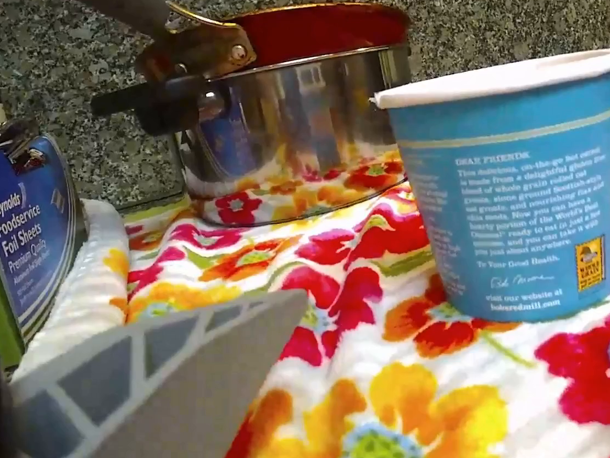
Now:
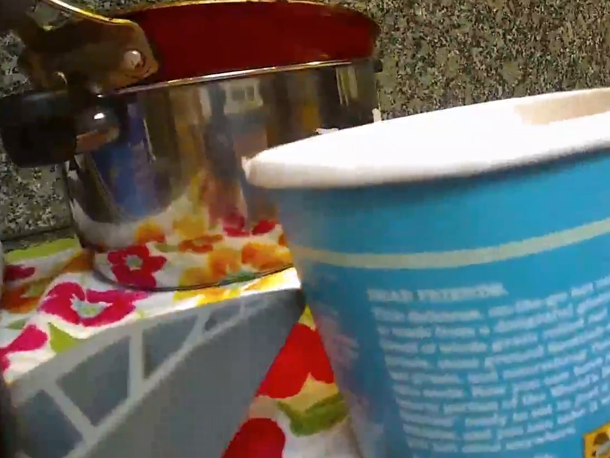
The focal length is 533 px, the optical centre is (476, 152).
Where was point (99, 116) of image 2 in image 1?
[211, 95]
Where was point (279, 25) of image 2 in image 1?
[341, 21]
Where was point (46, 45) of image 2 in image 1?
[172, 44]
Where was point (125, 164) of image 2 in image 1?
[228, 134]
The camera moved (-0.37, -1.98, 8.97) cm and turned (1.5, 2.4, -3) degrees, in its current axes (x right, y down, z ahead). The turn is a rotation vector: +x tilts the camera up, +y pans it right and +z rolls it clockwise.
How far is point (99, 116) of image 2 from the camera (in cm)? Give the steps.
Same point in image 1: (211, 95)
Lens distortion: too large to triangulate
Depth by eye ≈ 22.2 cm
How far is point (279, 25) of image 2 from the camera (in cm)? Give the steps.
Same point in image 1: (341, 21)
Lens distortion: small
With the camera's turn undone = (341, 21) rotated by (-1.5, -2.4, 3) degrees = (325, 27)
Disparity in x = 325 - 279 = 46 px
Pixels from centre = 325 - 476 = -151 px
Depth = (focal length · move right - pixels from centre · move ahead) / disparity = (533 · (-0.37) - (-151) · 8.97) / 46 = (-197.21 - (-1354.47)) / 46 = 1157.26 / 46 = 25.2 cm
